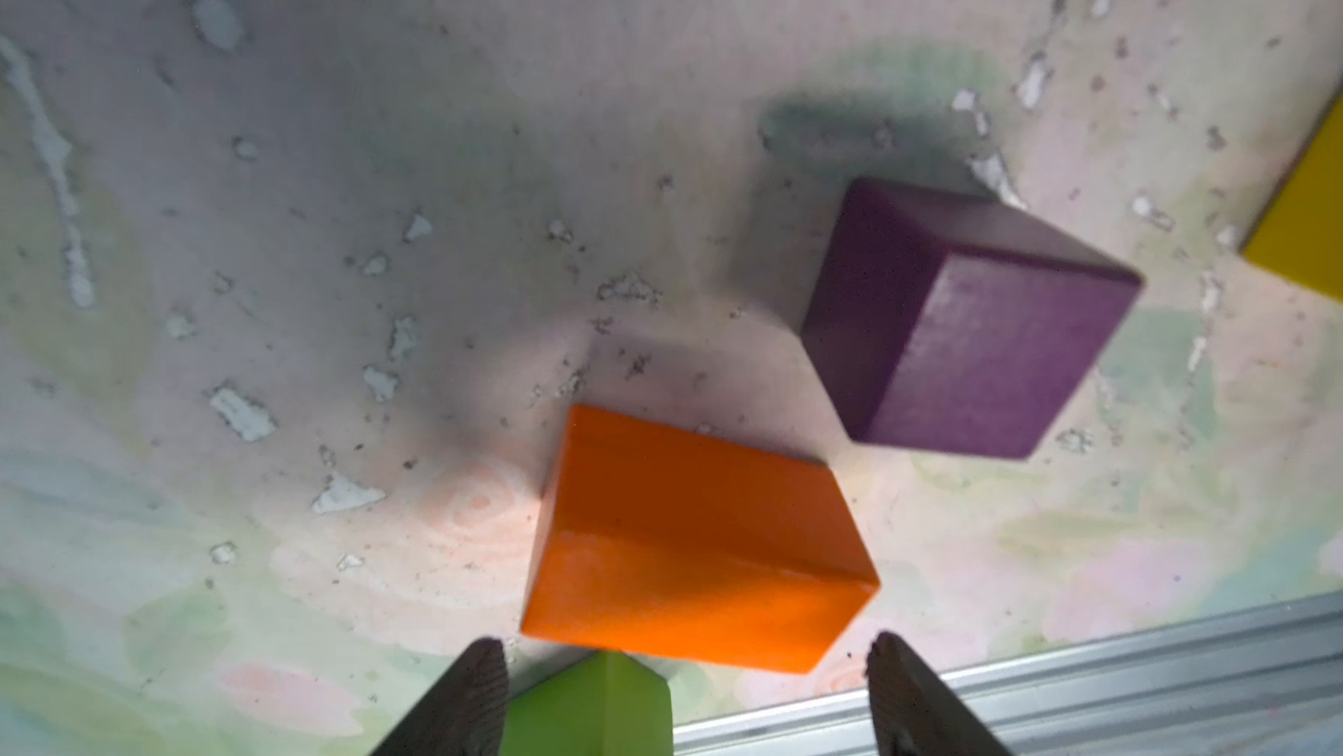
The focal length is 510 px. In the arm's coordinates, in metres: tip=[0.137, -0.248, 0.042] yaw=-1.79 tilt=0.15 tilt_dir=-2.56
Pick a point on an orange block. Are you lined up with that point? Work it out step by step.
Orange block: at (698, 543)
Going straight down, the gripper lands at: (689, 628)
Offset right in the picture ≈ 0.001 m
Offset up in the picture ≈ 0.022 m
Picture right, in the arm's axes = (cos(yaw), sin(yaw)) = (cos(-1.79), sin(-1.79)) = (-0.217, -0.976)
Picture up, in the arm's axes = (-sin(yaw), cos(yaw)) = (0.976, -0.217)
Move = offset right · picture right + offset up · picture up = 0.001 · (-0.217, -0.976) + 0.022 · (0.976, -0.217) = (0.021, -0.006) m
Goal = tip + move = (0.137, -0.248) + (0.021, -0.006) = (0.158, -0.254) m
Length of the move = √(0.021² + (-0.006)²) = 0.022 m
Lined up (within 0.02 m)? 0.022 ≥ 0.02, so no
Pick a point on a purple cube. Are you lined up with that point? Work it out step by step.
Purple cube: at (965, 322)
Going straight down, the gripper lands at: (689, 628)
Offset right in the picture ≈ 0.035 m
Offset up in the picture ≈ 0.061 m
Picture right, in the arm's axes = (cos(yaw), sin(yaw)) = (cos(-1.79), sin(-1.79)) = (-0.217, -0.976)
Picture up, in the arm's axes = (-sin(yaw), cos(yaw)) = (0.976, -0.217)
Move = offset right · picture right + offset up · picture up = 0.035 · (-0.217, -0.976) + 0.061 · (0.976, -0.217) = (0.052, -0.047) m
Goal = tip + move = (0.137, -0.248) + (0.052, -0.047) = (0.189, -0.295) m
Length of the move = √(0.052² + (-0.047)²) = 0.070 m
Lined up (within 0.02 m)? 0.070 ≥ 0.02, so no
